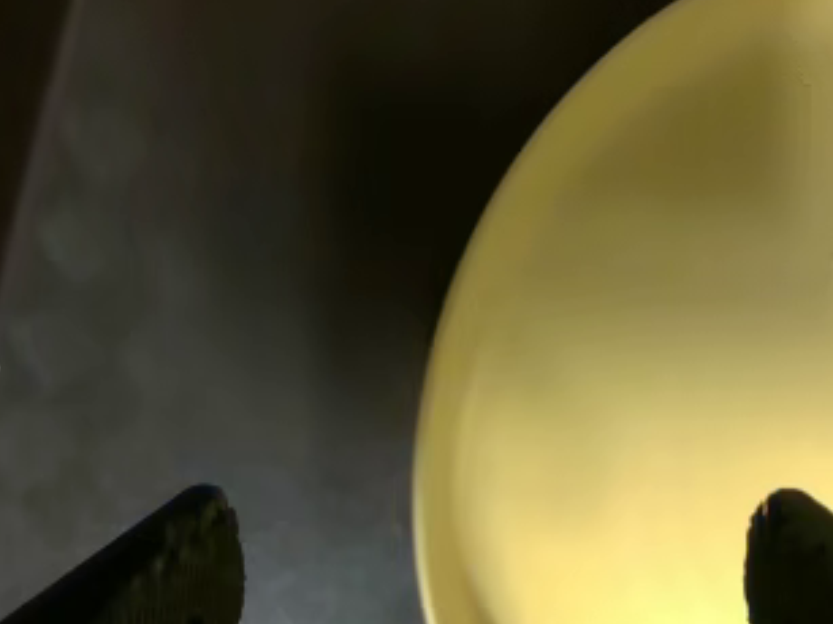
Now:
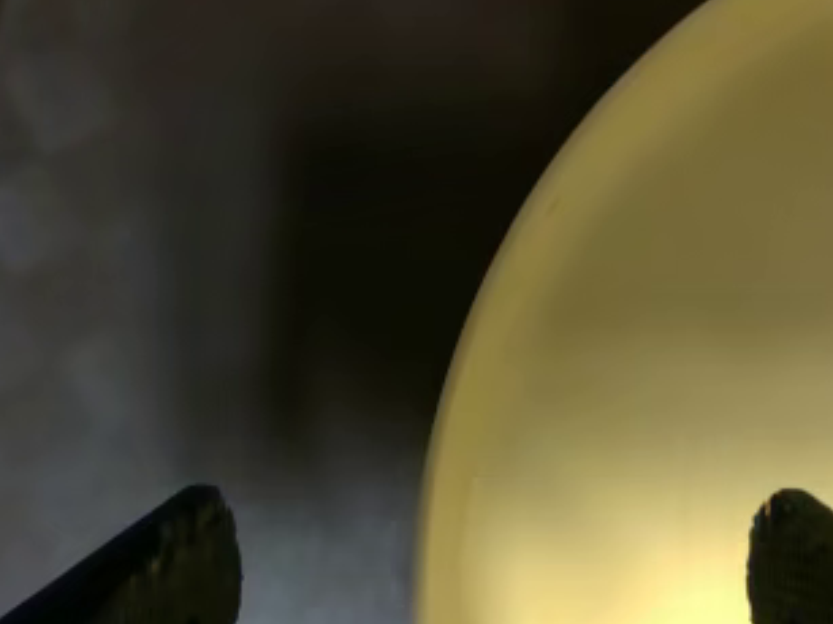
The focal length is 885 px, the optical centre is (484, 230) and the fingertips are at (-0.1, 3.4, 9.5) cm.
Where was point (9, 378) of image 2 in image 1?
[76, 369]
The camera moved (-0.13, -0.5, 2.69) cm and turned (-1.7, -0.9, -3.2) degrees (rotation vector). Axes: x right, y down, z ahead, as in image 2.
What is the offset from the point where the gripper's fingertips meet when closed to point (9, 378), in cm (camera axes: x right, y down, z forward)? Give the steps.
Same point in image 1: (76, 369)
Lens distortion: small
Without the rotation = (76, 369) rotated by (1.7, 0.9, 3.2) degrees = (88, 319)
Parallax in x = 88 − 9 = 79 px
Pixels from centre = 88 − 484 = -396 px
Depth = (focal length × move right − pixels from centre × move ahead) / parallax = (885 × (-0.13) − (-396) × 2.69) / 79 = (-115.05 − (-1065.24)) / 79 = 950.19 / 79 = 12.0 cm
Right of the camera = (x − centre x) × depth / focal length = (9 − 484) × 12.0 / 885 = -6.4 cm
Down from the camera = (y − centre y) × depth / focal length = (378 − 230) × 12.0 / 885 = 2.0 cm
From the fingertips = (right, down, depth) − fingertips = (-6.4, 2.0, 12.0) − (-0.1, 3.4, 9.5) = (-6.3, -1.4, 2.5) cm
Would closing now pinch that exact spot? no
